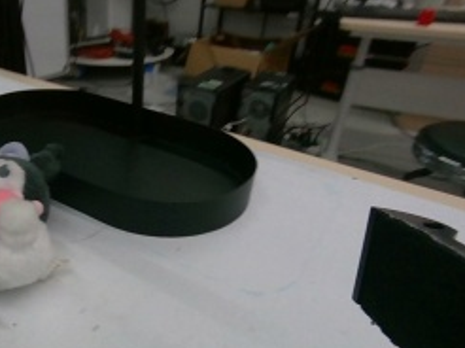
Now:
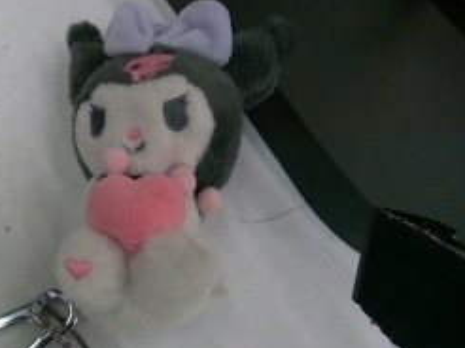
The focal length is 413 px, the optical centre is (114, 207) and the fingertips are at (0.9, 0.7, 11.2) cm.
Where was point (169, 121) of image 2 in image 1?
[0, 174]
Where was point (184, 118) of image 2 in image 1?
[7, 171]
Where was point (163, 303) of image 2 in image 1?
[17, 234]
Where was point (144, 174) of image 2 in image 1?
out of view
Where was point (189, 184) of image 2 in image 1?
[16, 192]
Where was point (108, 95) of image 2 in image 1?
out of view
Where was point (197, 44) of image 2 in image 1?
[10, 155]
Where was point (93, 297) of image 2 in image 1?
out of view
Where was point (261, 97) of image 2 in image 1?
[53, 171]
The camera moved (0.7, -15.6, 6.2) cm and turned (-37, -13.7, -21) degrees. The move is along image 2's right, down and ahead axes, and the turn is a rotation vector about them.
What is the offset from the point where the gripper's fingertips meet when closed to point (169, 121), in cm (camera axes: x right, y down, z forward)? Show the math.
Same point in image 1: (0, 174)
Lens distortion: small
Without the rotation = (0, 174) rotated by (37, 13.7, 21) degrees = (168, -183)
Shift in y = -183 - 121 = -304 px
Pixels from centre = -183 - 207 = -390 px
Depth = (focal length * move down - pixels from centre * move ahead) / shift = (413 * (-15.6) - (-390) * 6.2) / (-304) = (-6442.8 - (-2418)) / (-304) = -4024.8 / (-304) = 13.2 cm
Right of the camera = (x - centre x) * depth / focal length = (169 - 114) * 13.2 / 413 = 1.8 cm
Down from the camera = (y - centre y) * depth / focal length = (121 - 207) * 13.2 / 413 = -2.7 cm
Offset = (right, down, depth) - fingertips = (1.8, -2.7, 13.2) - (0.9, 0.7, 11.2) = (0.9, -3.4, 2.0) cm
Between the fingers? no
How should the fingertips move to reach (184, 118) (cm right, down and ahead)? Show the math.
Same point in image 1: (7, 171)
Lens distortion: small
Without the rotation = (7, 171) rotated by (37, 13.7, 21) degrees = (178, -185)
Shift in y = -185 - 118 = -303 px
Pixels from centre = -185 - 207 = -392 px
Depth = (focal length * move down - pixels from centre * move ahead) / shift = (413 * (-15.6) - (-392) * 6.2) / (-303) = (-6442.8 - (-2430.4)) / (-303) = -4012.4 / (-303) = 13.2 cm
Right of the camera = (x - centre x) * depth / focal length = (184 - 114) * 13.2 / 413 = 2.2 cm
Down from the camera = (y - centre y) * depth / focal length = (118 - 207) * 13.2 / 413 = -2.8 cm
Offset = (right, down, depth) - fingertips = (2.2, -2.8, 13.2) - (0.9, 0.7, 11.2) = (1.3, -3.5, 2.0) cm
Between the fingers? no
